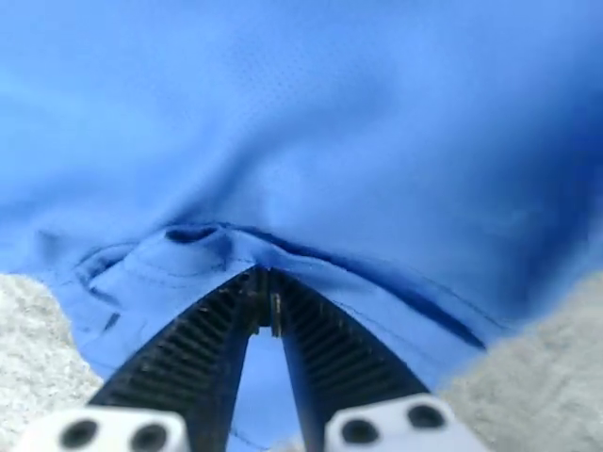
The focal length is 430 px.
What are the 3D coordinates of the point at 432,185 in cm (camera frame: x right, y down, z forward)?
(3.7, -1.0, 11.7)

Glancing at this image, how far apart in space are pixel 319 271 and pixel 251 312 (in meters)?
0.03

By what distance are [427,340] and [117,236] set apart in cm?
10.6

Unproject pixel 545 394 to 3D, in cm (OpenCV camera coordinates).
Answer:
(9.3, 6.5, 15.9)

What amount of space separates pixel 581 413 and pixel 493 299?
0.08 meters

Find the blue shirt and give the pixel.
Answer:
[283,121]

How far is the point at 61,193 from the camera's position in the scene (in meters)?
0.13

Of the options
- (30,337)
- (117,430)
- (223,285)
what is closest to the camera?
(117,430)

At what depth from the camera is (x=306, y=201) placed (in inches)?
4.91

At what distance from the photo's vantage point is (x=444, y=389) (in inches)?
6.57

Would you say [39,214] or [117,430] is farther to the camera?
[39,214]

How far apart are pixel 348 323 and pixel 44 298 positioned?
11.5 centimetres

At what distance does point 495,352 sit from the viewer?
0.493 ft

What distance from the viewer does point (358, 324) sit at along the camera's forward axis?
0.344 ft

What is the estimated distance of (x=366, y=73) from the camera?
0.10 meters

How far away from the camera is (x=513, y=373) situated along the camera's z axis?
155 mm

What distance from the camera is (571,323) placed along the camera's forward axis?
13.7 centimetres

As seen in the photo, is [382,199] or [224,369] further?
[382,199]
